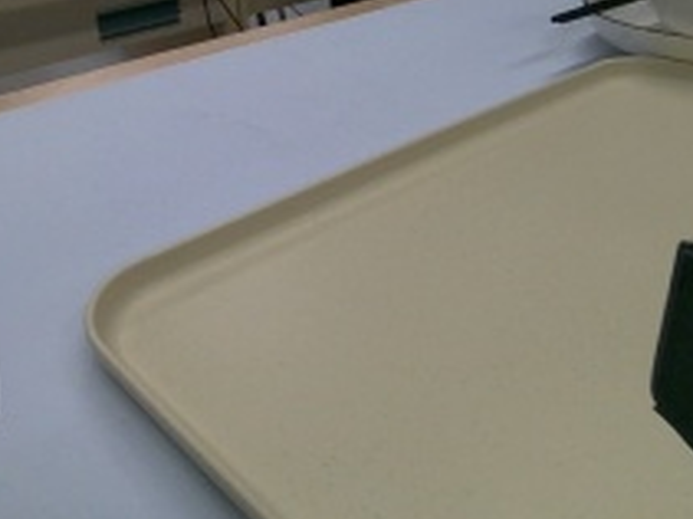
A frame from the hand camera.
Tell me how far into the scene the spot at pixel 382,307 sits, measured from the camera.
about 0.250m
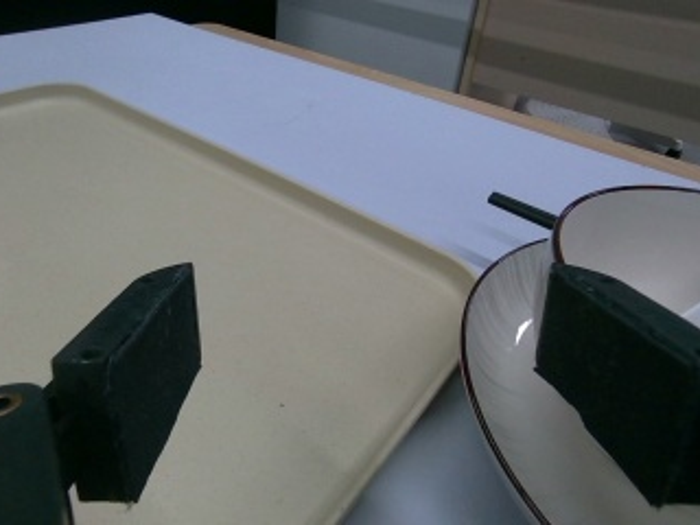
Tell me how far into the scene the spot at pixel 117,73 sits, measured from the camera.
about 0.430m
